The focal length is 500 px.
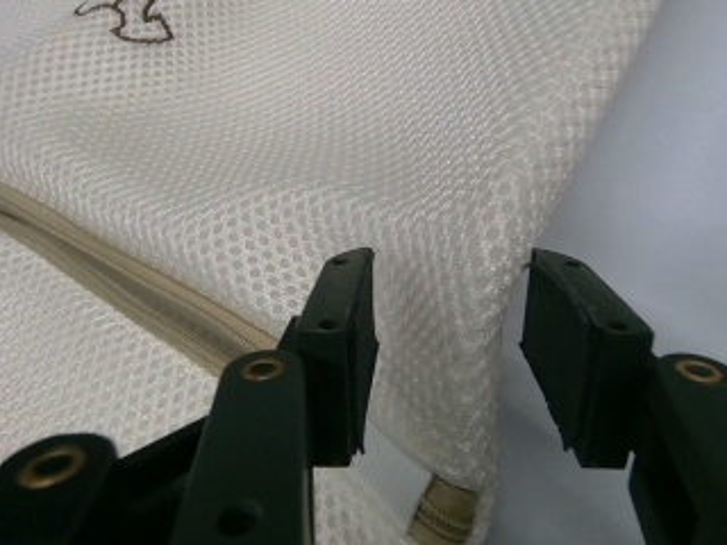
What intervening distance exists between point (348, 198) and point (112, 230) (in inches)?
3.24

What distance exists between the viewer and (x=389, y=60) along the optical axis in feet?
0.585

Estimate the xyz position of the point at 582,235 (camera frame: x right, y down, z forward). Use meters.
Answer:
(0.064, -0.011, 0.138)

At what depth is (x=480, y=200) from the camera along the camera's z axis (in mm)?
107

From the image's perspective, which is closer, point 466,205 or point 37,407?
point 466,205

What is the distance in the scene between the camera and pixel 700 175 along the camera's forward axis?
136mm

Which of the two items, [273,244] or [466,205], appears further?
[273,244]

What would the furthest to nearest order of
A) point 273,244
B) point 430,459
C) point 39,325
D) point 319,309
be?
point 39,325 > point 273,244 > point 430,459 > point 319,309

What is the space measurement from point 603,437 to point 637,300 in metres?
0.071

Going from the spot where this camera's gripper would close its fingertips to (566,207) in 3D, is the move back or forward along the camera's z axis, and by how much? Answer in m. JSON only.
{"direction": "forward", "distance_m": 0.032}

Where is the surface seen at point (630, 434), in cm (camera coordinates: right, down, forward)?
(3.9, 2.4, 6.8)

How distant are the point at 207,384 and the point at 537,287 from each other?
0.094 m

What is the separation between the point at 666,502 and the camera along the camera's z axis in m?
0.059

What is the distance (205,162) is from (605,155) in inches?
5.04

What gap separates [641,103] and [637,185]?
31 mm

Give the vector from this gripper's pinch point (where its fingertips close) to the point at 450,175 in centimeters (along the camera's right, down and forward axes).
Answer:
(0.4, -3.1, 1.5)

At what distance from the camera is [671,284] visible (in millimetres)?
126

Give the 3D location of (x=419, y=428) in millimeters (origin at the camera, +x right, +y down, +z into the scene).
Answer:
(12, 32, 100)

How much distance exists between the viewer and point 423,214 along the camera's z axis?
11.6 cm

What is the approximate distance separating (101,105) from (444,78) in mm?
126

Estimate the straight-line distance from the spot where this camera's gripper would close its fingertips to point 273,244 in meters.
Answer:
0.050

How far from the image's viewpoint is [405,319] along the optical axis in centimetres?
10.6

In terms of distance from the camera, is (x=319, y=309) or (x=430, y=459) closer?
(x=319, y=309)

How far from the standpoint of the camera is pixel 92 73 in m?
0.195

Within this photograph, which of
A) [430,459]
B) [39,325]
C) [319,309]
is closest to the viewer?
[319,309]

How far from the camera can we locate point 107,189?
166 mm

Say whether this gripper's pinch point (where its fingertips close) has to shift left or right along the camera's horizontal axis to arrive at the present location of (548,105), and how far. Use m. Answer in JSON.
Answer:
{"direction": "right", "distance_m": 0.028}
